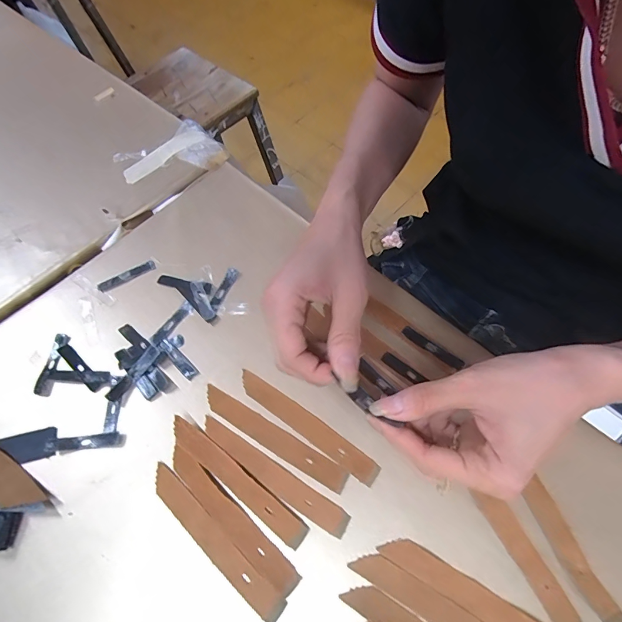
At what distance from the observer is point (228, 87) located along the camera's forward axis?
2.749 feet

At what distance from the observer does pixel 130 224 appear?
384mm

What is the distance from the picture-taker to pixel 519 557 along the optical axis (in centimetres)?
24.5

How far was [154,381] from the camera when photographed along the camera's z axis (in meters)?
0.305

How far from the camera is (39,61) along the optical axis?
2.371 feet

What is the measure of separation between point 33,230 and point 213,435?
0.285m

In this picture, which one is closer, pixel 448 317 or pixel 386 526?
pixel 386 526

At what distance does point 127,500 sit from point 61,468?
0.189 ft

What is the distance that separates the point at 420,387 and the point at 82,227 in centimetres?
35.6

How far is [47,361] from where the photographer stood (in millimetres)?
316

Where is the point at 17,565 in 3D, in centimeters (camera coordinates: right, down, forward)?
(-19.6, 17.0, 25.2)

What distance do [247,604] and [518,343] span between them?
0.956 feet

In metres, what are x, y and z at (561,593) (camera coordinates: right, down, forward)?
(0.155, 0.174, 0.233)

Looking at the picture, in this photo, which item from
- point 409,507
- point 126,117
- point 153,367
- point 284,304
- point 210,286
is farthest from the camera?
point 126,117

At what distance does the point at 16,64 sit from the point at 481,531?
0.978 meters

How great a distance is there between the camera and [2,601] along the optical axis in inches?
9.62

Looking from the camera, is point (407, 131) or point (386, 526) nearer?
point (386, 526)

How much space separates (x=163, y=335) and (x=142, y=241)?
0.109 metres

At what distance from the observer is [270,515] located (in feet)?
0.848

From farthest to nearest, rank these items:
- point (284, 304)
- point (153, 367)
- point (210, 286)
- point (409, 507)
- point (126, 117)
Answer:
1. point (126, 117)
2. point (210, 286)
3. point (153, 367)
4. point (409, 507)
5. point (284, 304)

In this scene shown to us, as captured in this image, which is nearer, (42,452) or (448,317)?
(42,452)

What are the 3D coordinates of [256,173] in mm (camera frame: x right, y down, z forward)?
(-206, -523, 1437)

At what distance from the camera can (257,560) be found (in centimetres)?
24.7
